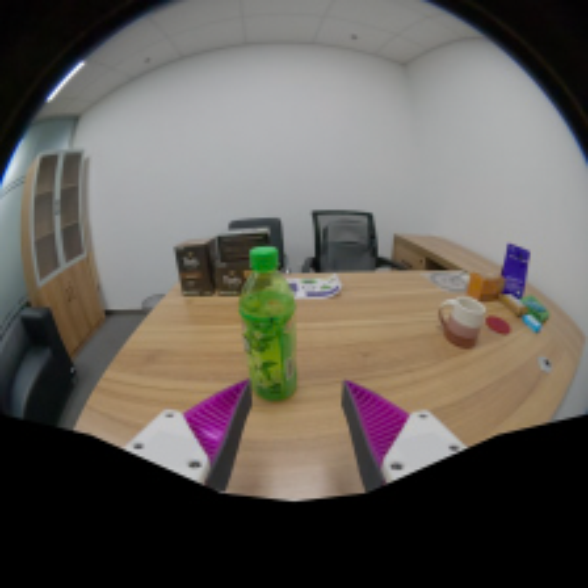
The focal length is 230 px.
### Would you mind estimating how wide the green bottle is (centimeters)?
5.5 centimeters

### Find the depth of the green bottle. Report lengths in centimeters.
23.9 centimeters

